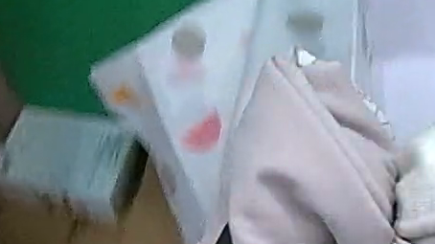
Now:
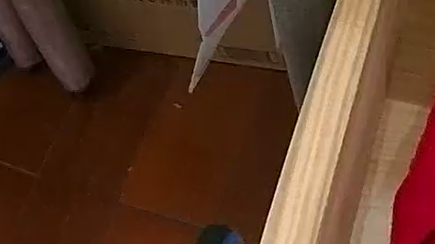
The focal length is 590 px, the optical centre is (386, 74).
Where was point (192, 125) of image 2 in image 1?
out of view
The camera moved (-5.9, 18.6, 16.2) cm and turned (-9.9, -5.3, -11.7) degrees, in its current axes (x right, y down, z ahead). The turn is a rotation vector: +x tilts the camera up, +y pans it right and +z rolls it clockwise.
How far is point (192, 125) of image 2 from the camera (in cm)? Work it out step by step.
Same point in image 1: out of view, so can't triangulate
Depth: about 61.1 cm
